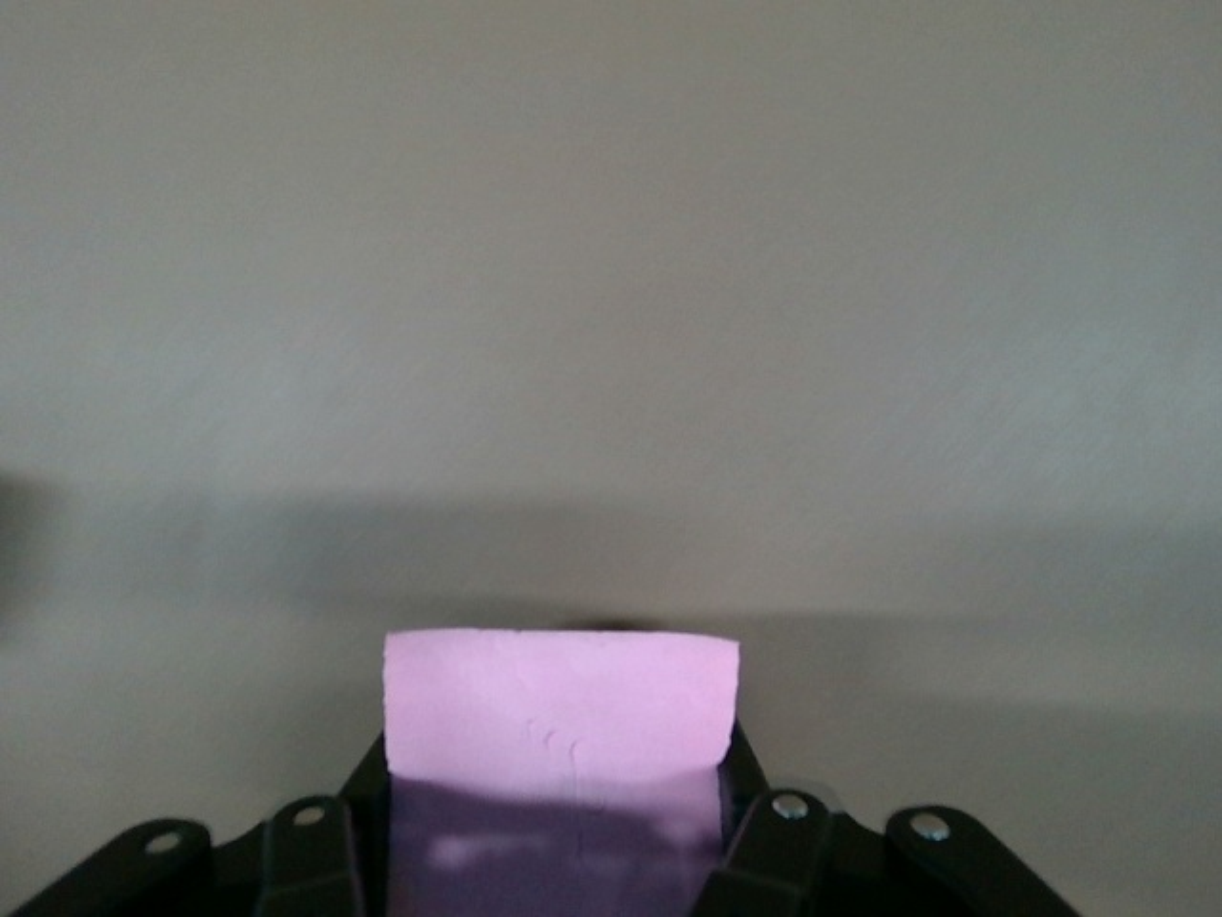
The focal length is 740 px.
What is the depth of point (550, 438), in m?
0.23
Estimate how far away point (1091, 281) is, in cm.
20.6
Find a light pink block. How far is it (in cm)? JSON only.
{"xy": [558, 734], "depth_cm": 12.9}
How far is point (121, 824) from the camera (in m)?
0.24
